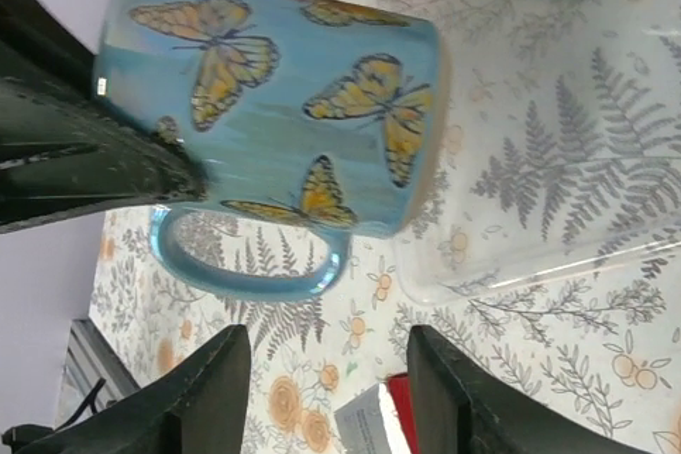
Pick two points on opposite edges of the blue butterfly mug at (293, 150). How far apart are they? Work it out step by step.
Physical size ≈ 10.6 cm
Edge pixels: (113, 113), (431, 179)
Apparent size = √((431 - 113)² + (179 - 113)²) = 325 px
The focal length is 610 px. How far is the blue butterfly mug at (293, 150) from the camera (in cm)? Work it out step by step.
Depth = focal length · physical size / apparent size = 610 · 10.6 / 325 = 19.9 cm
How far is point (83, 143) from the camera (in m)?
0.19
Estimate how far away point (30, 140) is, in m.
0.19
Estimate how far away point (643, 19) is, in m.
0.26
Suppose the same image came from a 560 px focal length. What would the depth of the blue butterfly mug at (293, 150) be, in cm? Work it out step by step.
Depth = focal length · physical size / apparent size = 560 · 10.6 / 325 = 18.3 cm
